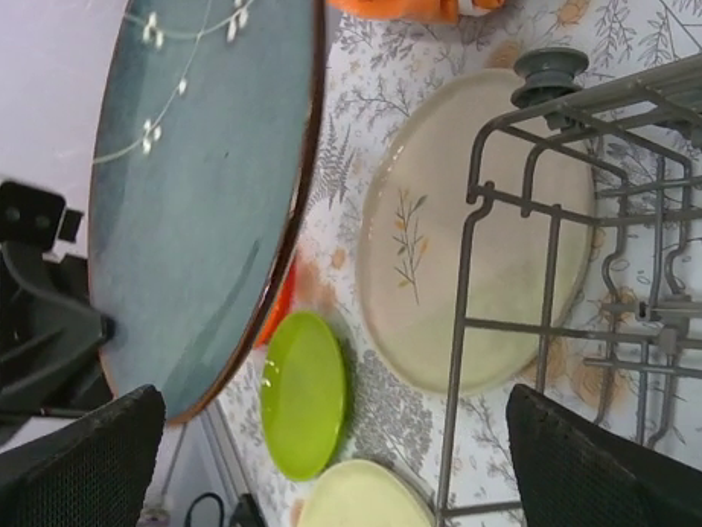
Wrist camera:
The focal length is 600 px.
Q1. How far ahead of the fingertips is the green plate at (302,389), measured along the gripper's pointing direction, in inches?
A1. 8.8 inches.

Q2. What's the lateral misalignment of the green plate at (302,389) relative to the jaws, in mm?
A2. Left by 33 millimetres.

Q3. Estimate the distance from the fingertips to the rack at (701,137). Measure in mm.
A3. 189 millimetres.

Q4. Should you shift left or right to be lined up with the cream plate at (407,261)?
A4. Right.

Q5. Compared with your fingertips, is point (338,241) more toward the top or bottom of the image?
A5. Top.

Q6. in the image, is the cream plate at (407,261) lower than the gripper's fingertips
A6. No.

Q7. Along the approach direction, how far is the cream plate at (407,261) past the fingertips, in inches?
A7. 9.1 inches.

